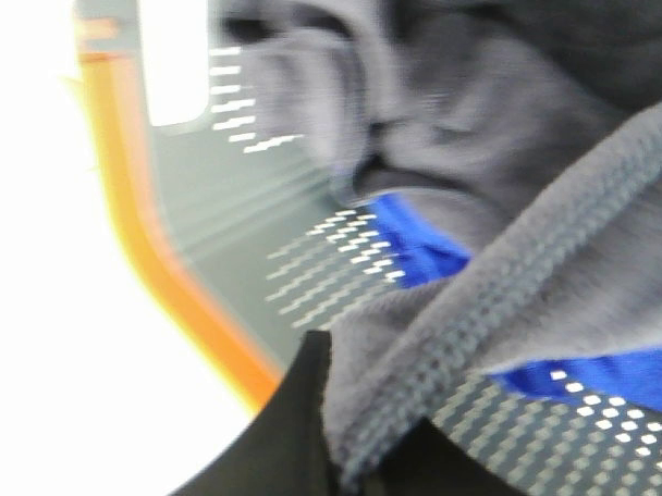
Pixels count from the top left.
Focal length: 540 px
Question: Tell me the distance from the viewpoint to the point at (294, 386). No need to be exact. Reply in plain English.
Answer: Roughly 92 millimetres.

Question: Say the depth of the point at (257, 282). No need to be exact. Reply in plain English.
Answer: I'd say 297 millimetres.

Question: what is distance of the point at (472, 150) to the camera
No need to be exact. Reply in plain English.
Answer: 216 millimetres or so.

Question: The point at (425, 67) is how far from the camera? No need to be exact. Reply in plain English.
Answer: Estimated at 196 millimetres.

